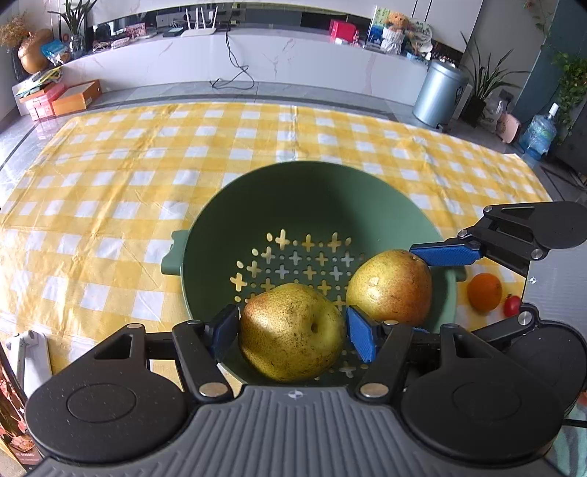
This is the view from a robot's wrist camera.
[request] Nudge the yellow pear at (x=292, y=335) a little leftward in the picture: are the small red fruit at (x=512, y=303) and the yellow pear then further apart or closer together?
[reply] further apart
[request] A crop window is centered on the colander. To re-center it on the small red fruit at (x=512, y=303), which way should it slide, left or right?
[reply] right
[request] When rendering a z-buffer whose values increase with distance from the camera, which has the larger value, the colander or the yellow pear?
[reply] the colander
